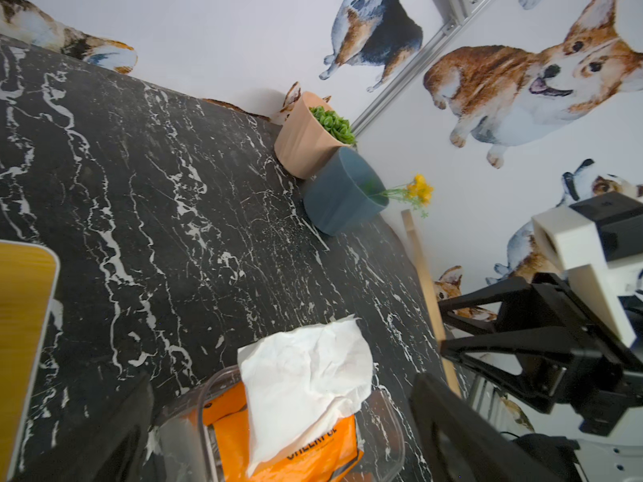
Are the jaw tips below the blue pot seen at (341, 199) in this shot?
Yes.
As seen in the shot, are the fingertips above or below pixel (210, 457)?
Above.
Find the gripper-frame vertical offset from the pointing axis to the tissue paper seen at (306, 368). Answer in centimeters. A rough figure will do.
Down 9cm.
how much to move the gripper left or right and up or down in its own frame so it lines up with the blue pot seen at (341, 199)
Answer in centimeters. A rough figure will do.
Right 10cm, down 7cm.
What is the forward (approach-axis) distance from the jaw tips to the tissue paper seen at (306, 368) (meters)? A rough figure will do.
0.08m.
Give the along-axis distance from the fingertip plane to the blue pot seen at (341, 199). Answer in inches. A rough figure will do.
15in.
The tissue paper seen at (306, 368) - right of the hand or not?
Yes.
